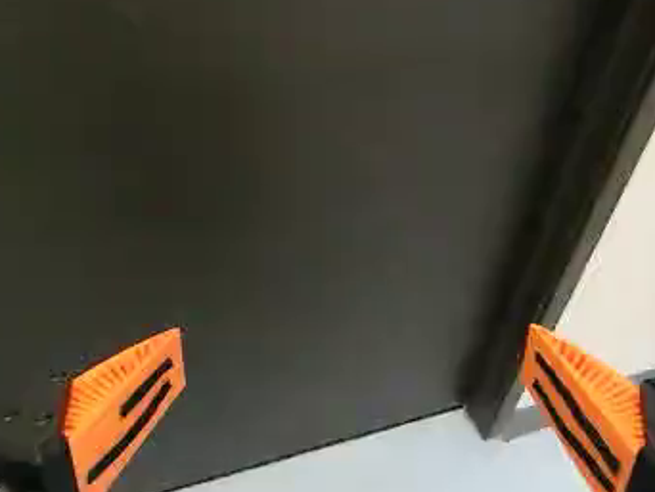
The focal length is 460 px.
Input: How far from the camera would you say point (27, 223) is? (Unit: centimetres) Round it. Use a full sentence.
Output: In this image, the depth of point (27, 223) is roughly 46cm.
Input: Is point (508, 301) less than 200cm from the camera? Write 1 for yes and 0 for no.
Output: 1
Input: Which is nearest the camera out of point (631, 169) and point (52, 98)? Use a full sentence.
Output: Between point (631, 169) and point (52, 98), the one that comes first in depth is point (52, 98).
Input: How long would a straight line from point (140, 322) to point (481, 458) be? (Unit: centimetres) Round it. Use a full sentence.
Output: The distance of point (140, 322) from point (481, 458) is about 68cm.
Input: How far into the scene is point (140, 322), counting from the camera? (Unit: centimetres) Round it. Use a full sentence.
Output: The camera's distance to point (140, 322) comes out to 58cm.
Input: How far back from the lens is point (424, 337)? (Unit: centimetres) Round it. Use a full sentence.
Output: The distance between the lens and point (424, 337) is 78cm.
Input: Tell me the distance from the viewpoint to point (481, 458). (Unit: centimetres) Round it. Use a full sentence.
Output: The depth of point (481, 458) is 87cm.
